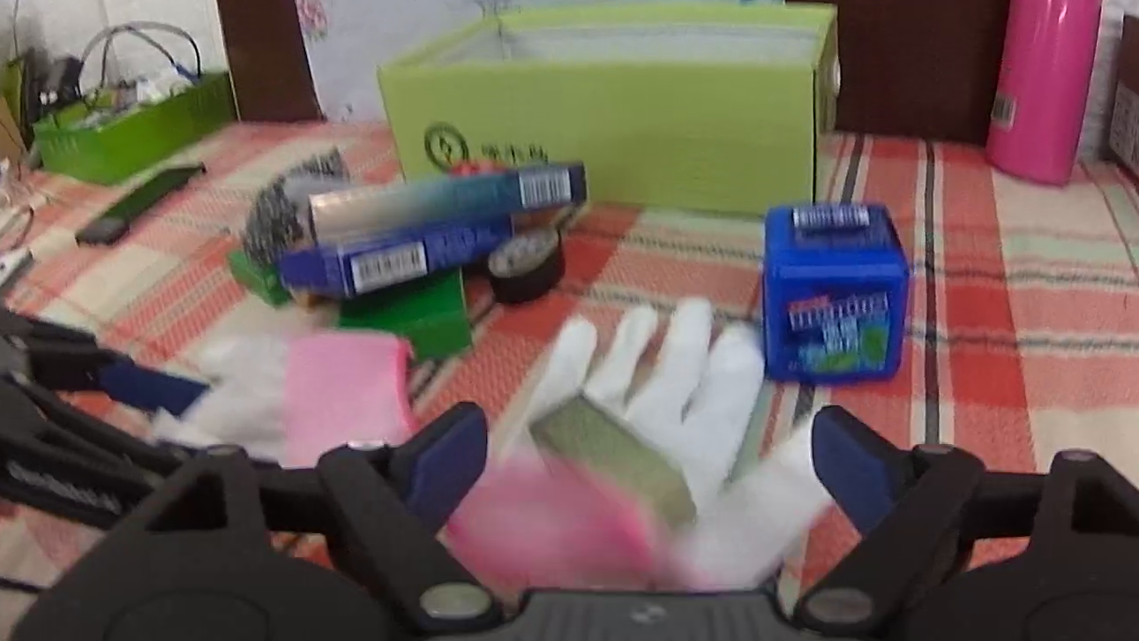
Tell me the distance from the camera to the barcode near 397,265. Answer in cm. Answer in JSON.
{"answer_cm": 27.8}
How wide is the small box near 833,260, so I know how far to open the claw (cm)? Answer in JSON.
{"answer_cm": 5.4}
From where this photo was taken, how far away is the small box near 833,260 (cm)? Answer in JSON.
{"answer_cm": 23.4}
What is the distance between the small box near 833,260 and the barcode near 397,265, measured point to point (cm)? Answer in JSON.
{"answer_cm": 18.4}
